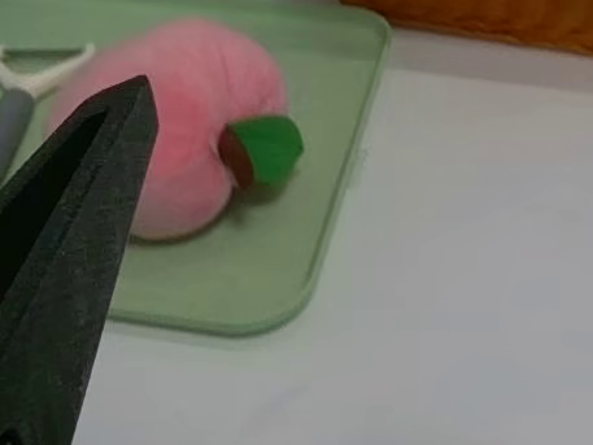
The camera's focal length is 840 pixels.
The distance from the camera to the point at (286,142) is 0.399 metres.
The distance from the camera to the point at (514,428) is 0.338 metres.
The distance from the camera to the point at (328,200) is 0.437 metres.
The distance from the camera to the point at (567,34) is 0.508 metres.
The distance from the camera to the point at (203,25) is 0.415 metres.
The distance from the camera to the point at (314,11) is 0.554 metres.
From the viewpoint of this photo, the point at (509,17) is 0.510 metres away.
